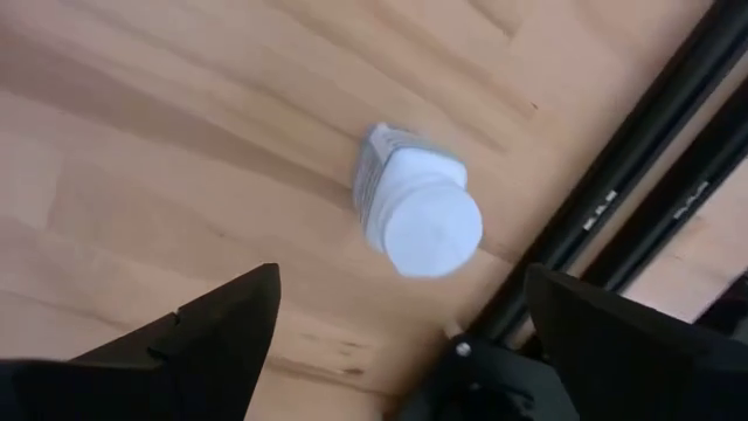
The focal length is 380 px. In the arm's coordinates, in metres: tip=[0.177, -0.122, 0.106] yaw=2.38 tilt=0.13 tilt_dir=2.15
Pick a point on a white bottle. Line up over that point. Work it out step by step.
White bottle: at (418, 212)
Going straight down, the gripper lands at: (385, 221)
Offset right in the picture: about 0.013 m
Offset up in the picture: about 0.004 m
Picture right, in the arm's axes = (cos(yaw), sin(yaw)) = (cos(2.38), sin(2.38)) = (-0.724, 0.690)
Picture up, in the arm's axes = (-sin(yaw), cos(yaw)) = (-0.690, -0.724)
Move = offset right * picture right + offset up * picture up = 0.013 * (-0.724, 0.690) + 0.004 * (-0.690, -0.724) = (-0.012, 0.006) m
Goal = tip + move = (0.177, -0.122) + (-0.012, 0.006) = (0.165, -0.116) m
Distance to move = sqrt((-0.012)^2 + 0.006^2) = 0.013 m
Lined up before moving (within 0.02 m)? 0.013 < 0.02, so yes
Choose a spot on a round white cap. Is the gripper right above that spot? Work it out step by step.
Round white cap: at (433, 233)
Going straight down, the gripper lands at: (385, 221)
Offset right in the picture: about 0.018 m
Offset up in the picture: about -0.005 m
Picture right, in the arm's axes = (cos(yaw), sin(yaw)) = (cos(2.38), sin(2.38)) = (-0.724, 0.690)
Picture up, in the arm's axes = (-sin(yaw), cos(yaw)) = (-0.690, -0.724)
Move = offset right * picture right + offset up * picture up = 0.018 * (-0.724, 0.690) + (-0.005) * (-0.690, -0.724) = (-0.010, 0.016) m
Goal = tip + move = (0.177, -0.122) + (-0.010, 0.016) = (0.167, -0.106) m
Distance to move = sqrt((-0.010)^2 + 0.016^2) = 0.019 m
Lined up (within 0.02 m)? 0.019 < 0.02, so yes
